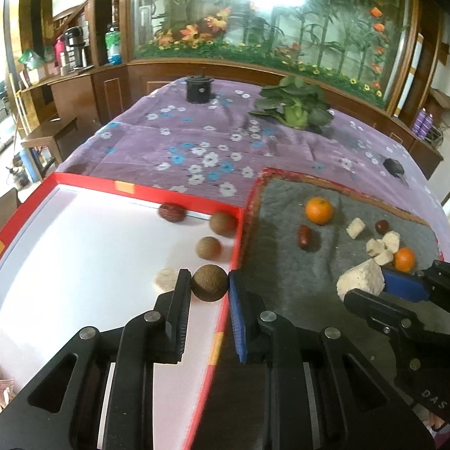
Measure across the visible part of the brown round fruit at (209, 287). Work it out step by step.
Physical span ≈ 2.1 cm
Edge pixels: (209, 264), (209, 302)
Span in pixels = 302 - 264 = 38 px
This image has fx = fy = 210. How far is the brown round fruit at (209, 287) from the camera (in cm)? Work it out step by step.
Depth = focal length · physical span / span in pixels = 210 · 2.1 / 38 = 11.6 cm
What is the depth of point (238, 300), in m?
0.090
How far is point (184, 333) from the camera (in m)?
0.076
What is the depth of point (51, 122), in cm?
104.6
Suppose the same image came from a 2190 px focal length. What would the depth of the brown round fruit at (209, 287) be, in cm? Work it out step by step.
Depth = focal length · physical span / span in pixels = 2190 · 2.1 / 38 = 121.0 cm
